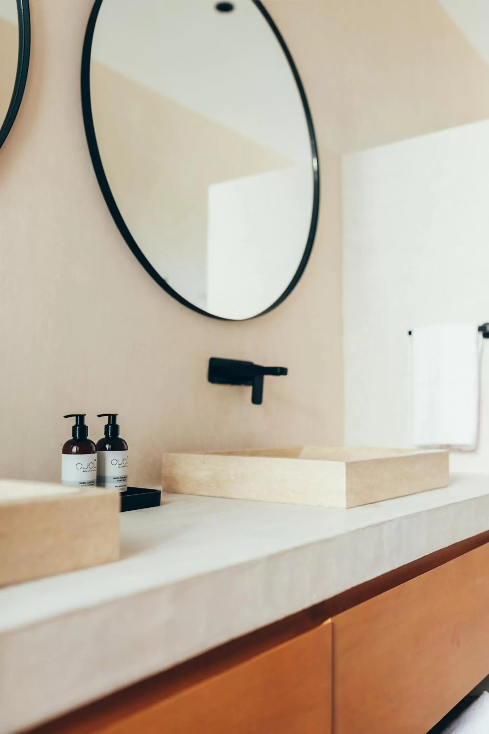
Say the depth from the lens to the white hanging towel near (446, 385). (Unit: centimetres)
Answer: Approximately 287.9 cm.
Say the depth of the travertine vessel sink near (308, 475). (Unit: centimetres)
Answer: Approximately 215.6 cm.
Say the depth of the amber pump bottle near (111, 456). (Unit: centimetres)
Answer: Approximately 210.5 cm.
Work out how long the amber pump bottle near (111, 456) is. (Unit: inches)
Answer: I'd guess 6.3 in.
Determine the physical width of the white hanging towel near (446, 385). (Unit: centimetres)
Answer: Maybe 18.7 cm.
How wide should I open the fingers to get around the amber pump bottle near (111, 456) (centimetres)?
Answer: Looks like 6.4 cm.
